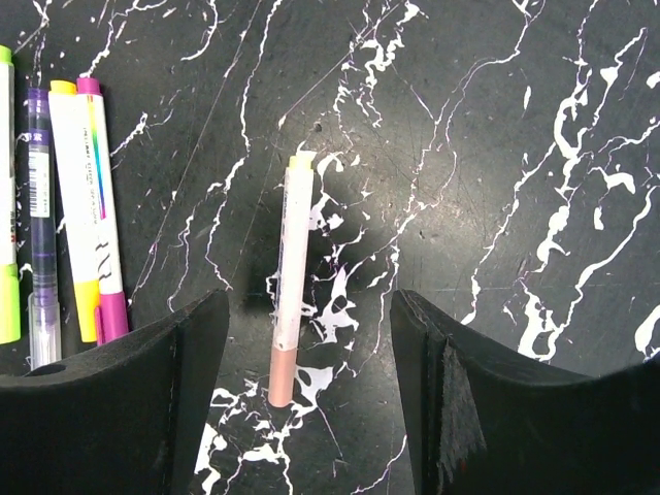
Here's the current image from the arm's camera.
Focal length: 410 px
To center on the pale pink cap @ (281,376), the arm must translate left.
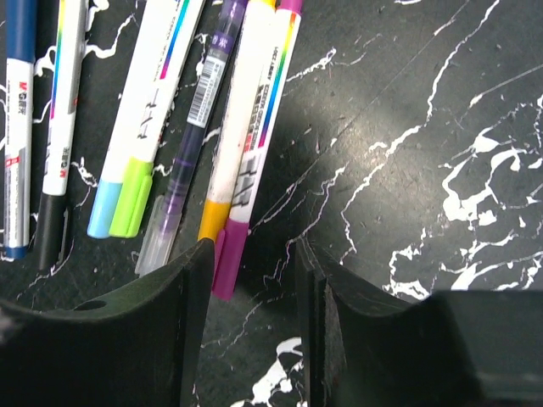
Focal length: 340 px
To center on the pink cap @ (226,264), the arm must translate left.
